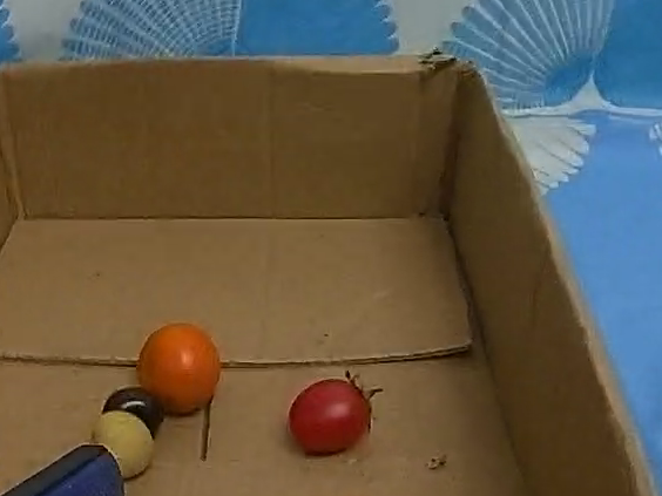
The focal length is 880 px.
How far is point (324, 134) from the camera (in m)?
0.495
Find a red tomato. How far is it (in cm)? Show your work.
Position in the image: (330, 415)
Edge pixels: (288, 415), (371, 415)
Apparent span = 371 - 288 = 83 px
Actual span ≈ 3.6 cm
Depth = focal length × actual span / apparent span = 880 × 3.6 / 83 = 38.2 cm
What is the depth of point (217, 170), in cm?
50.4
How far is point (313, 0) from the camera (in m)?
0.666
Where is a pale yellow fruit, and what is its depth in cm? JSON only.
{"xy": [127, 426], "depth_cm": 35.4}
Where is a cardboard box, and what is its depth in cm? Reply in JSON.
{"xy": [336, 213], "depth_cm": 52.6}
